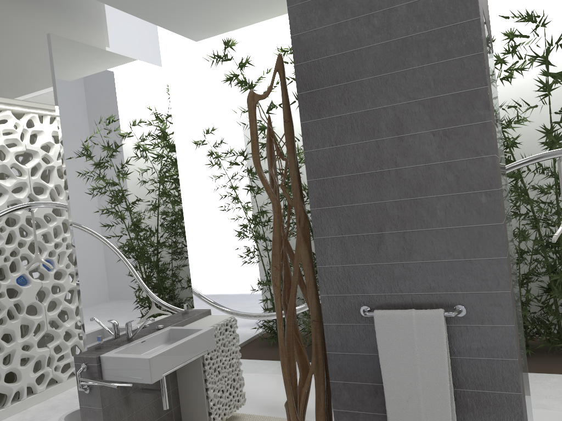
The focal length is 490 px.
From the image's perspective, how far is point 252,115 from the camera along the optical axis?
240cm

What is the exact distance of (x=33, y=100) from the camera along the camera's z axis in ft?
16.3

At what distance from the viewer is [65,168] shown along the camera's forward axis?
301cm

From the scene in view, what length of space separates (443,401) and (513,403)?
10.5 inches

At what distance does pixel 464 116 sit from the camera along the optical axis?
6.31 ft

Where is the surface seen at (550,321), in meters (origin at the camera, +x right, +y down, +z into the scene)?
(2.73, 1.13, 4.93)

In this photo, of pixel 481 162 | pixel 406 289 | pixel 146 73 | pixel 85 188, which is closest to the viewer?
pixel 481 162

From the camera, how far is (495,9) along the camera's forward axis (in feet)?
18.2

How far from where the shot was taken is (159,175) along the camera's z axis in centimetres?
378

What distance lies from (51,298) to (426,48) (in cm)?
489

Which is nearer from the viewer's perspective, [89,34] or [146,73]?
[146,73]

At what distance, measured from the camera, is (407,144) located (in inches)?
79.8

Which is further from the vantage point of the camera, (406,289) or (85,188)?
(85,188)

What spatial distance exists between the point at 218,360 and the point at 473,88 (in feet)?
8.52

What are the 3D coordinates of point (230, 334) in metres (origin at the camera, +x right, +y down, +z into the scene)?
(-0.39, 0.95, 3.75)

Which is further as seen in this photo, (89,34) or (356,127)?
(89,34)

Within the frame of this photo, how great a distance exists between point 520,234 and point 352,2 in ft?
11.6

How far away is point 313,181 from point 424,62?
2.26 ft

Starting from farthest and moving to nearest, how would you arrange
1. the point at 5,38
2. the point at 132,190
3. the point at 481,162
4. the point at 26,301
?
the point at 26,301 > the point at 5,38 > the point at 132,190 > the point at 481,162

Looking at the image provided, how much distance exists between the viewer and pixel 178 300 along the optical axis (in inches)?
151

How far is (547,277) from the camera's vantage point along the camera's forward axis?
5477 mm

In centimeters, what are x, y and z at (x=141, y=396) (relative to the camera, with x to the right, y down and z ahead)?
(-92, 123, 321)

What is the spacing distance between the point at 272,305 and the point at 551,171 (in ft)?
12.0
